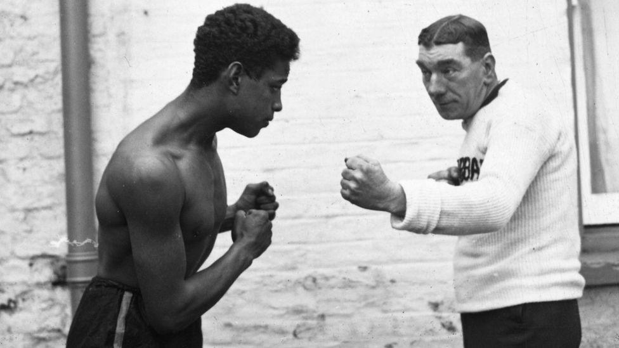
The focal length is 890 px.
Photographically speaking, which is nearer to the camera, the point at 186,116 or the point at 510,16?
the point at 186,116

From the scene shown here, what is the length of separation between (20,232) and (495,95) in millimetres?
2752

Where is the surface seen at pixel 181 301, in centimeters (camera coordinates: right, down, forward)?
(-41, 40, 283)

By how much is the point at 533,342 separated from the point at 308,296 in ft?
6.24

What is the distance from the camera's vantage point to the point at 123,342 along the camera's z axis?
2.87m

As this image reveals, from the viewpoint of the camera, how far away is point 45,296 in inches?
185

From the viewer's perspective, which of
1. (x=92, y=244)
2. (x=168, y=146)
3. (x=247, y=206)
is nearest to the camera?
(x=168, y=146)

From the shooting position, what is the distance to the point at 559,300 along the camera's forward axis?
2957 millimetres

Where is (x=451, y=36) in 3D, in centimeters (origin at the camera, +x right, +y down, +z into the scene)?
(50, -48, 312)

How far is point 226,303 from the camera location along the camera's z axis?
472 centimetres

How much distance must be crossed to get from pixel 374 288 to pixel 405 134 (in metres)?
0.83

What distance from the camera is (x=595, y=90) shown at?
4.87 m

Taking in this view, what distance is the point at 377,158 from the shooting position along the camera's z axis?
4695mm

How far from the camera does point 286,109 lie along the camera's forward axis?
4.67 meters

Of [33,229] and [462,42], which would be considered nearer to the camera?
[462,42]

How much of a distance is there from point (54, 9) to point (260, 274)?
1.76 metres

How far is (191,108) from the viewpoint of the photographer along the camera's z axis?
117 inches

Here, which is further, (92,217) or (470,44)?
(92,217)

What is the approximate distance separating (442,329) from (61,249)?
80.6 inches

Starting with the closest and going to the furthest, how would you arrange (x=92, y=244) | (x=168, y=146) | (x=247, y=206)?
(x=168, y=146), (x=247, y=206), (x=92, y=244)

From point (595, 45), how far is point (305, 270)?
6.54 feet

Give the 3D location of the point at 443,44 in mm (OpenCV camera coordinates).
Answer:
(471, -454, 3133)

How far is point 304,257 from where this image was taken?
4695 mm
